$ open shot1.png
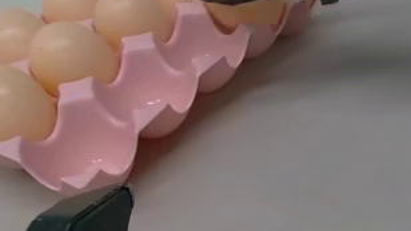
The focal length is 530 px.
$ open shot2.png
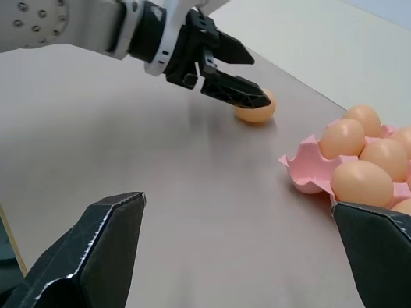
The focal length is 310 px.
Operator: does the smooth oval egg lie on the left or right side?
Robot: right
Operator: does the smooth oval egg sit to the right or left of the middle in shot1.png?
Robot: left
